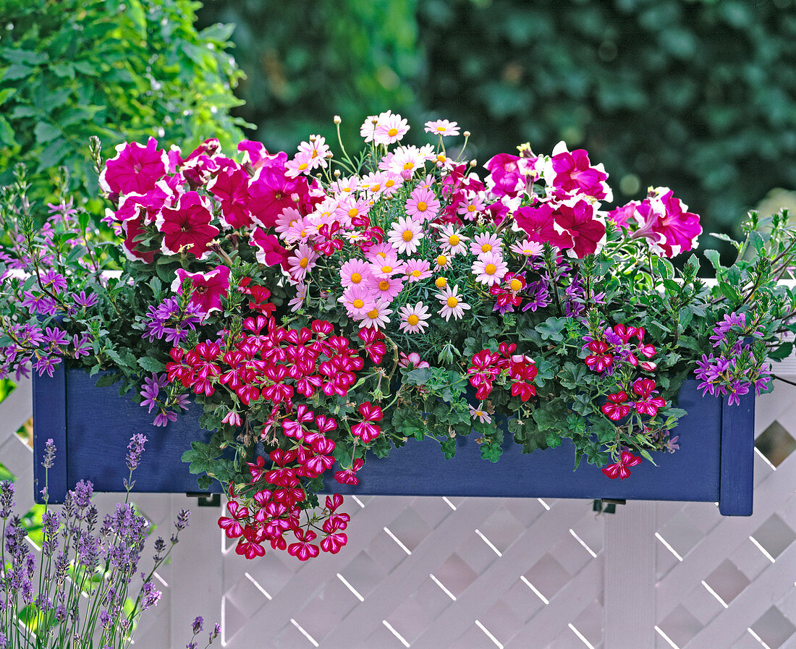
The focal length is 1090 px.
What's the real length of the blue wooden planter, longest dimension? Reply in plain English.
Tip to tip, the blue wooden planter measures about 0.79m.
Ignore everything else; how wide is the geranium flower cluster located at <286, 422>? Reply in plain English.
Width-wise, the geranium flower cluster located at <286, 422> comes in at 0.23m.
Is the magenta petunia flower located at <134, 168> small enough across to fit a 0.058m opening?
No
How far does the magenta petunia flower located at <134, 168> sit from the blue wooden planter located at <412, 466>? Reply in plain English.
The magenta petunia flower located at <134, 168> lies at a distance from the blue wooden planter located at <412, 466> of about 0.45m.
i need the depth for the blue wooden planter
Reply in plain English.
The blue wooden planter is at a depth of 1.21m.
